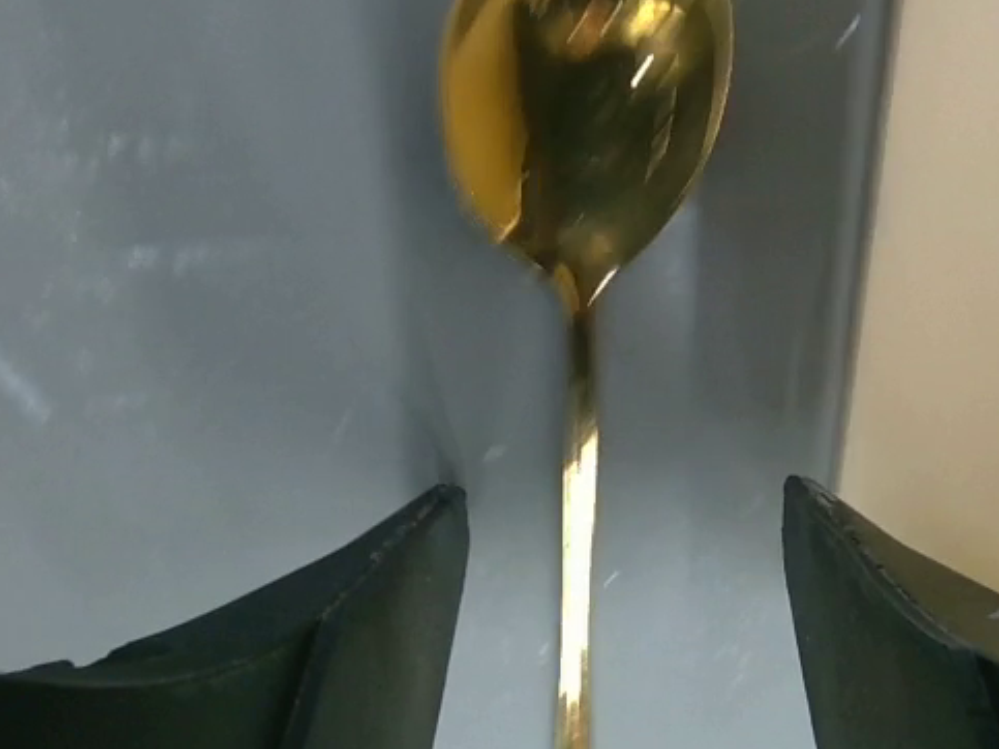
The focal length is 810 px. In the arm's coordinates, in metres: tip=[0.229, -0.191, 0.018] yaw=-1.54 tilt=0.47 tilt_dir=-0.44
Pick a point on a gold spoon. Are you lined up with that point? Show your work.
Gold spoon: at (588, 42)
Spot straight below the gripper: (612, 480)
Gap right in the image ≈ -0.008 m
Gap up in the image ≈ 0.078 m
Image right, in the arm's axes = (cos(yaw), sin(yaw)) = (cos(-1.54), sin(-1.54)) = (0.031, -1.000)
Image up, in the arm's axes = (-sin(yaw), cos(yaw)) = (1.000, 0.031)
Move = gap right * image right + gap up * image up = -0.008 * (0.031, -1.000) + 0.078 * (1.000, 0.031) = (0.078, 0.010) m
Goal = tip + move = (0.229, -0.191) + (0.078, 0.010) = (0.307, -0.181) m
Distance to move = sqrt(0.078^2 + 0.010^2) = 0.079 m
Lined up (within 0.02 m)? 0.079 >= 0.02, so no
